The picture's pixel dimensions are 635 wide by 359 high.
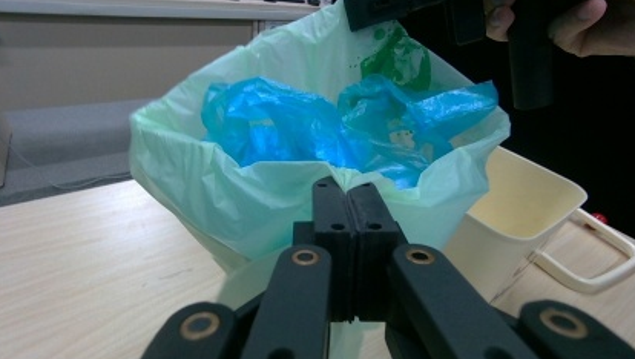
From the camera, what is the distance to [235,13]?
5.016 feet

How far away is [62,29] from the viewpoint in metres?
1.268

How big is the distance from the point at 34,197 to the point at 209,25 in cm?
103.6

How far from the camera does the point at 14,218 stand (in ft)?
1.292

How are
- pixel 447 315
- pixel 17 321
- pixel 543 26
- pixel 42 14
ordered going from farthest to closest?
pixel 42 14 > pixel 17 321 > pixel 543 26 > pixel 447 315

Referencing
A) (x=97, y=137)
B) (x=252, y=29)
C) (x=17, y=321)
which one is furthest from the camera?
(x=97, y=137)

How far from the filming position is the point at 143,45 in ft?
4.700

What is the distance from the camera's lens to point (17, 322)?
29.2 centimetres

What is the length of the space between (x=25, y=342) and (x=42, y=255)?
107 mm

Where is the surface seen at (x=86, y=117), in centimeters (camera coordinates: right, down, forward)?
(-139.7, -37.6, 198.8)

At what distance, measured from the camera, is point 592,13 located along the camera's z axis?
0.176 metres

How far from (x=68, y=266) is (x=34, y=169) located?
1.540 metres

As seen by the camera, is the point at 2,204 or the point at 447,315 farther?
the point at 2,204

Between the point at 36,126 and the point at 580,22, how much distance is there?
2.381m

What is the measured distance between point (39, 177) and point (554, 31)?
6.110 feet

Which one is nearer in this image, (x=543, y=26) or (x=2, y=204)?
(x=543, y=26)

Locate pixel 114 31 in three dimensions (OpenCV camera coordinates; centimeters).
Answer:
(-83.7, -61.0, 135.4)

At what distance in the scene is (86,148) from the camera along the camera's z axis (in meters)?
1.707

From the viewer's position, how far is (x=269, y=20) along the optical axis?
5.381 ft

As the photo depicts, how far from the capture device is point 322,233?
0.079 meters

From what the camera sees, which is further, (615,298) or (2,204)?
(2,204)

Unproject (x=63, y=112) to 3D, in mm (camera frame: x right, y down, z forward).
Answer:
(-1546, -406, 1997)

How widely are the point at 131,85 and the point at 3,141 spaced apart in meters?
0.694
